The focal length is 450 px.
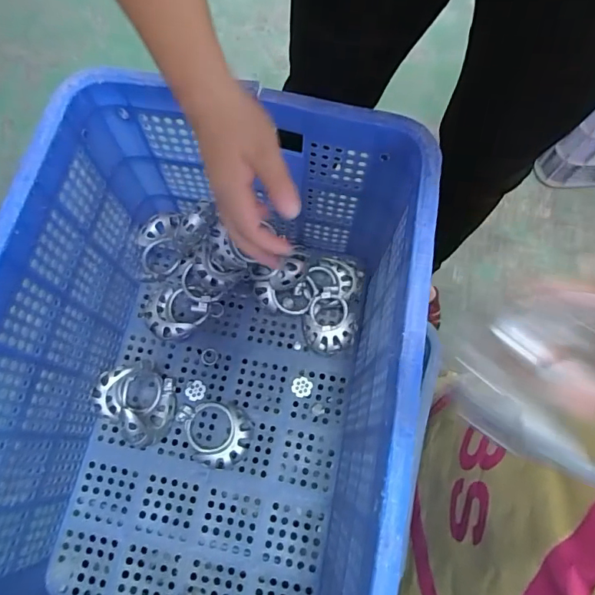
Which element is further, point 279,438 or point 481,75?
point 279,438

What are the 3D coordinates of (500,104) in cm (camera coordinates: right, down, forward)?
(22.9, -21.7, 50.7)

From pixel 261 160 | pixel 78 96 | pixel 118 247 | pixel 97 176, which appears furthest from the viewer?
pixel 118 247

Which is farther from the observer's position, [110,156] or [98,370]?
[98,370]

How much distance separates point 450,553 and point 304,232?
1.320 ft

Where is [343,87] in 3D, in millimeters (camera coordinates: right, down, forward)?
(57, -263, 558)

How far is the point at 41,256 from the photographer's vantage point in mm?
406

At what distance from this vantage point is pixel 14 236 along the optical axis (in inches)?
14.35

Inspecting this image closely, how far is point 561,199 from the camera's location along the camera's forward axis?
1.020 m

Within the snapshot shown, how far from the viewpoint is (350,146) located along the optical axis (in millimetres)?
429

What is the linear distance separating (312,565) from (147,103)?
0.536 meters

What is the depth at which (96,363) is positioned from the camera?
1.822 feet

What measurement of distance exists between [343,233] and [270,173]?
28.2 centimetres

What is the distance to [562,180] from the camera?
3.289 feet

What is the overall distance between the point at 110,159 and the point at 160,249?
176 millimetres

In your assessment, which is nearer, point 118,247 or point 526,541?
point 526,541

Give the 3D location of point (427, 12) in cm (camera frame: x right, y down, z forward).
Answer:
(14.6, -32.0, 50.2)

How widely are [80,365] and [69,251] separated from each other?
145 mm

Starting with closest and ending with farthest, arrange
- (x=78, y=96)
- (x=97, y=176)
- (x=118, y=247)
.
(x=78, y=96) < (x=97, y=176) < (x=118, y=247)

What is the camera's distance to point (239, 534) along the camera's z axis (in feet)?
1.777

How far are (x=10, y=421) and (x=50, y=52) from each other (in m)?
1.048

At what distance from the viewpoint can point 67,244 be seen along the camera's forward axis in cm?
44.5

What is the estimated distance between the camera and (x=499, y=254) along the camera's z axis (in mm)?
976
